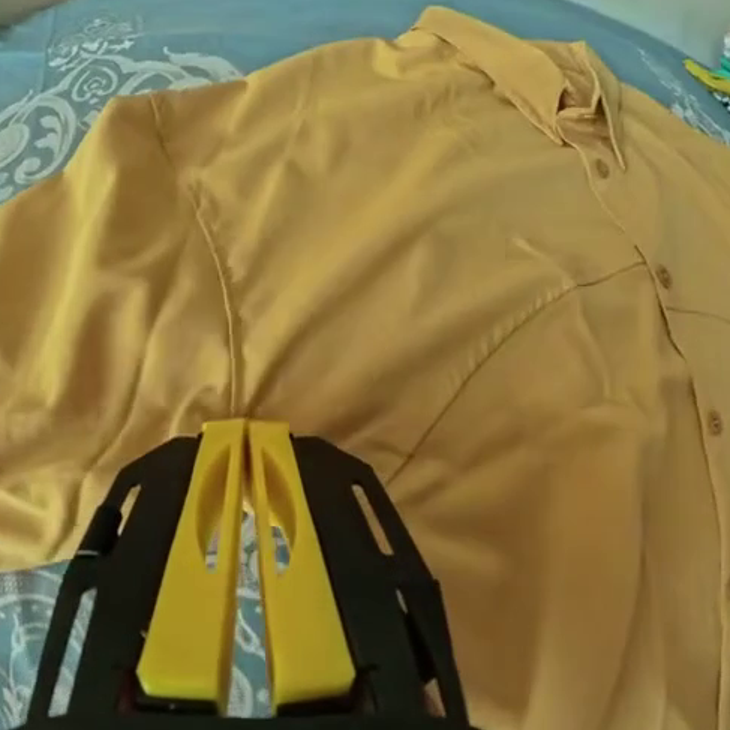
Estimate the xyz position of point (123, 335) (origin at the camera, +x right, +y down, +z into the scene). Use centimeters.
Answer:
(-13.0, -2.1, 20.6)

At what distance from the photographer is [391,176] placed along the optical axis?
0.27m

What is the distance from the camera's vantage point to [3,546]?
0.484 feet

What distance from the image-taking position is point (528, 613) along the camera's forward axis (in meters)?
0.19

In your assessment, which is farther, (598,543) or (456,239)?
(456,239)

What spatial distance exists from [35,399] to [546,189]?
0.37 meters

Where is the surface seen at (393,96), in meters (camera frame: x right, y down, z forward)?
(0.034, -0.216, 0.315)

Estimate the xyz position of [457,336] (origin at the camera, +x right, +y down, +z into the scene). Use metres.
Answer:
(0.052, -0.017, 0.238)

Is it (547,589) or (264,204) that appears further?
(264,204)

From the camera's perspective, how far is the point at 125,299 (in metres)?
0.21

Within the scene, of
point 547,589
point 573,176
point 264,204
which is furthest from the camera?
point 573,176

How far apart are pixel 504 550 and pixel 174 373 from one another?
19.3cm

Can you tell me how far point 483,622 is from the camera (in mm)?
183

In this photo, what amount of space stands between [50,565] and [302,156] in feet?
0.97

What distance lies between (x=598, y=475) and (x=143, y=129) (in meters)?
0.37

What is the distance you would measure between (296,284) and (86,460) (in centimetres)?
14.8

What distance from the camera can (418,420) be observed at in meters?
0.21

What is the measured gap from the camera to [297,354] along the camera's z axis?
0.21m

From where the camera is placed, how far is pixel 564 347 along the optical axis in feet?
0.82

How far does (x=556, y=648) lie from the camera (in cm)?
18.2

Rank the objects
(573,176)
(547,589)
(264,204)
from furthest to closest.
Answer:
1. (573,176)
2. (264,204)
3. (547,589)

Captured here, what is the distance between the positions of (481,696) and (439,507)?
0.331 ft

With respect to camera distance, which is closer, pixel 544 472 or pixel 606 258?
pixel 544 472
